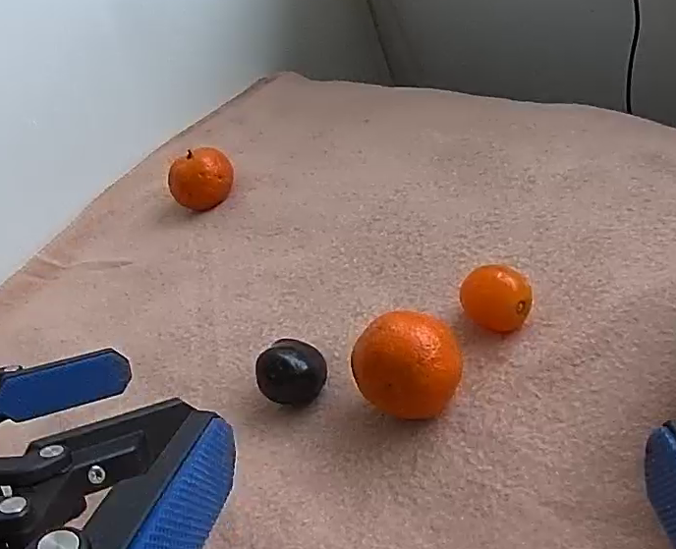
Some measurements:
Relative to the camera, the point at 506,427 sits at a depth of 19.1 centimeters.
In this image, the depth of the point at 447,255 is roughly 26.0 centimeters.
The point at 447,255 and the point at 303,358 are 8.0 centimeters apart.
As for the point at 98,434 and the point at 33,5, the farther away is the point at 33,5.
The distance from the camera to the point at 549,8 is 41.8 centimeters.
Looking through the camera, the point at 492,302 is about 21.3 centimeters away.
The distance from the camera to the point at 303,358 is 22.8 centimeters.
